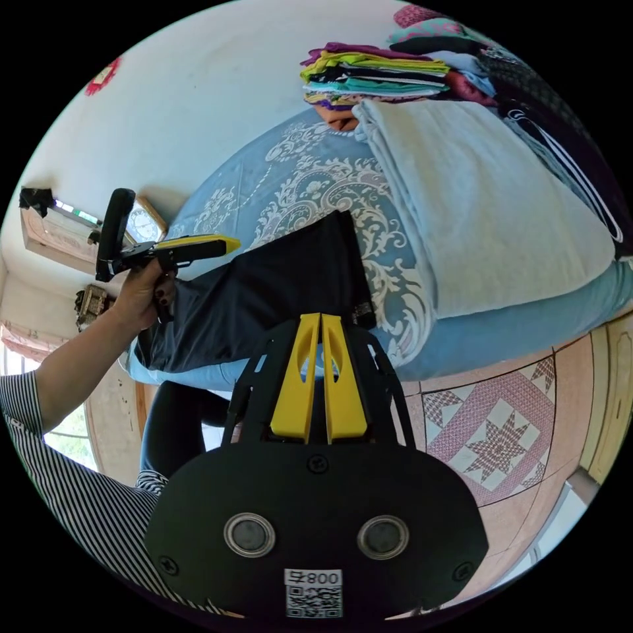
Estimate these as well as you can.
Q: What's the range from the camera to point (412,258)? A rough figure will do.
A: 27 centimeters
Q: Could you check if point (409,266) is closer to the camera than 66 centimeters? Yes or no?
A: yes
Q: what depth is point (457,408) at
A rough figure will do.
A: 78 centimeters
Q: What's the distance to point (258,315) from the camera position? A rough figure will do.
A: 38 centimeters
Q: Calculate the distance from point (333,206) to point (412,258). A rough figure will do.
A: 22 centimeters
